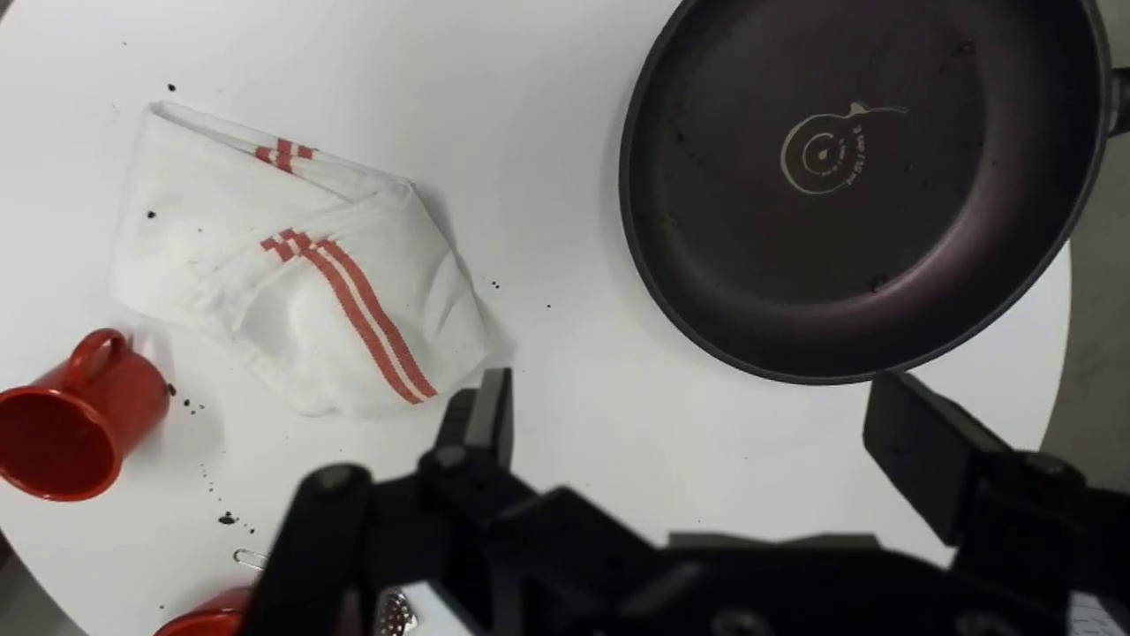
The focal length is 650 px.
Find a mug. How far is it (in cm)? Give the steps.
Position in the image: (107, 405)
Opposite edges: (47, 374), (116, 479)
Size in the image = sqrt((116 - 47)^2 + (479 - 374)^2) = 126 px
Physical size: about 8.3 cm
Distance from the camera = focal length * physical size / size in the image = 650 * 8.3 / 126 = 42.8 cm
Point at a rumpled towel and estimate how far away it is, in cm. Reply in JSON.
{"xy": [339, 273], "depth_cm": 43.8}
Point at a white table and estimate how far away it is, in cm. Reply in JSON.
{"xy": [547, 107], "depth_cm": 44.3}
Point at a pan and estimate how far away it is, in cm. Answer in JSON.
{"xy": [892, 220], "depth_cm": 48.3}
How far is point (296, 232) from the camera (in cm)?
42.9
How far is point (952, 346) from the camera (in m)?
0.474
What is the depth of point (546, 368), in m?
0.521
